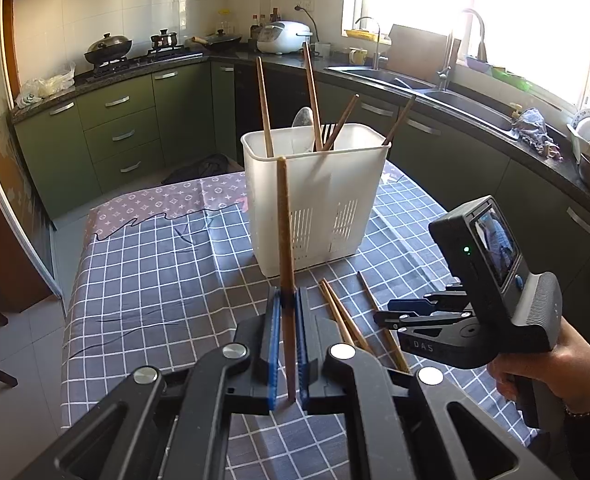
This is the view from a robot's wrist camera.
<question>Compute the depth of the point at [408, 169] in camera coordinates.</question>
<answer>~902 millimetres</answer>
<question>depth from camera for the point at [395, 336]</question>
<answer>~278 millimetres</answer>
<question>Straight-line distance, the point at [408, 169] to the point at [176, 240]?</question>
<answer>~810 millimetres</answer>
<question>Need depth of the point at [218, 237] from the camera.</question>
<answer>~375 millimetres</answer>
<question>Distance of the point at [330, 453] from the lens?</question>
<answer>~189 millimetres</answer>
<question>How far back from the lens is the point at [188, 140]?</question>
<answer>~1709 millimetres</answer>
